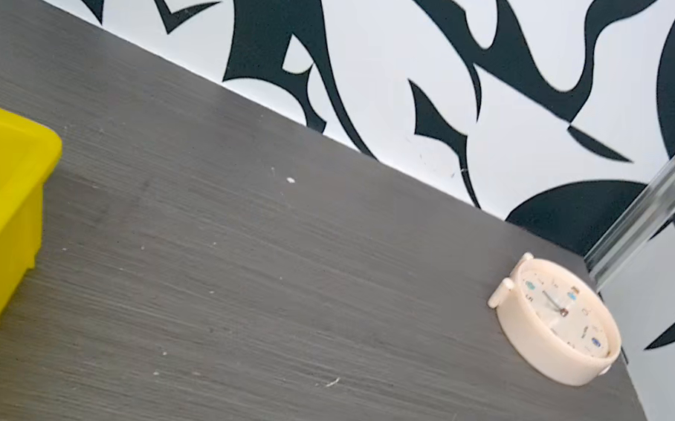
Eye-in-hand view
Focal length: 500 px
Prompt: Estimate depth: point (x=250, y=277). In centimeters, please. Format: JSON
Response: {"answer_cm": 36.9}

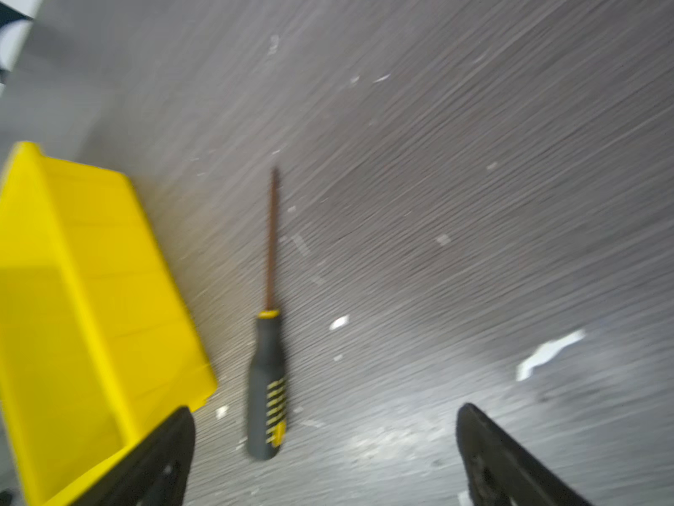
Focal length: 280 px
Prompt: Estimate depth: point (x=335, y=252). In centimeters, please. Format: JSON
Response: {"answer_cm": 18.9}

